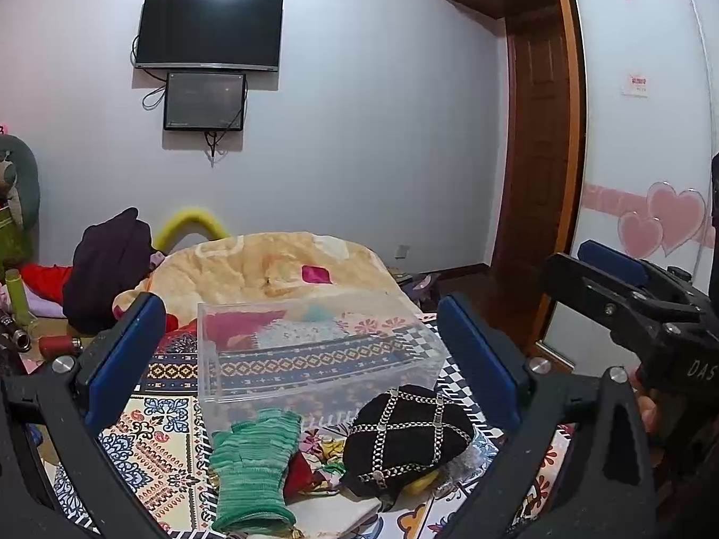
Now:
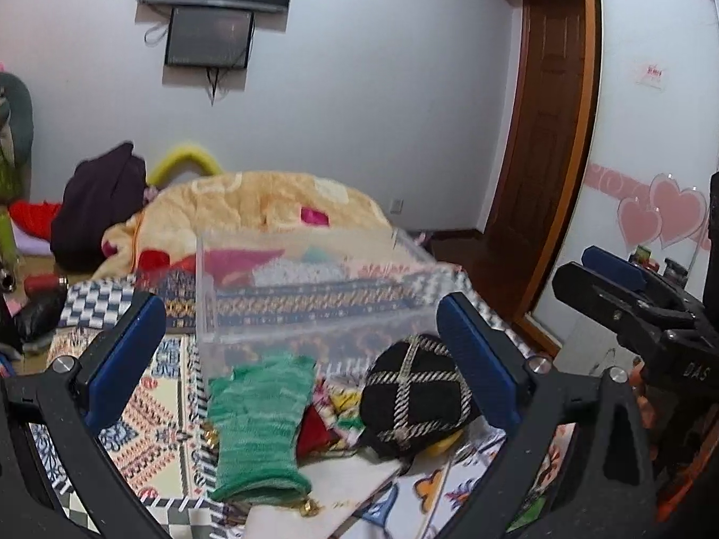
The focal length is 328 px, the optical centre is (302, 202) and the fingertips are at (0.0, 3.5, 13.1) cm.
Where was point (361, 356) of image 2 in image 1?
[351, 408]
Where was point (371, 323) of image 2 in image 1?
[363, 378]
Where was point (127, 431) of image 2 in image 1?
[143, 477]
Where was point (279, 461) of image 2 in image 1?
[268, 498]
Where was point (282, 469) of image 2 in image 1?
[271, 505]
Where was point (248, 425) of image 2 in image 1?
[243, 469]
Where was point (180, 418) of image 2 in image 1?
[189, 465]
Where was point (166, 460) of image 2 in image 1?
[177, 500]
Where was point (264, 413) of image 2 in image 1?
[256, 459]
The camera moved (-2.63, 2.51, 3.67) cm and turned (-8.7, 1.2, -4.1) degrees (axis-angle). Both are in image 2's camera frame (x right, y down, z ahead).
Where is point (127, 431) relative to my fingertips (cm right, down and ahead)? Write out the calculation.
Match in image 1: (143, 477)
Lens distortion: too large to triangulate
Estimated depth ≈ 17.9 cm
Right of the camera ≈ -13.6 cm
Down from the camera ≈ 17.8 cm
From the fingertips = (right, down, depth) - fingertips = (-13.6, 17.8, 17.9) - (0.0, 3.5, 13.1) = (-13.6, 14.3, 4.8) cm
Between the fingers? no
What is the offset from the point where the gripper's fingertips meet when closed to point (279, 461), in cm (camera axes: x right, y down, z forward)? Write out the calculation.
Match in image 1: (268, 498)
Lens distortion: too large to triangulate
Estimated depth ≈ 14.1 cm
Right of the camera ≈ -1.3 cm
Down from the camera ≈ 14.6 cm
From the fingertips = (right, down, depth) - fingertips = (-1.3, 14.6, 14.1) - (0.0, 3.5, 13.1) = (-1.3, 11.1, 1.0) cm
Between the fingers? no
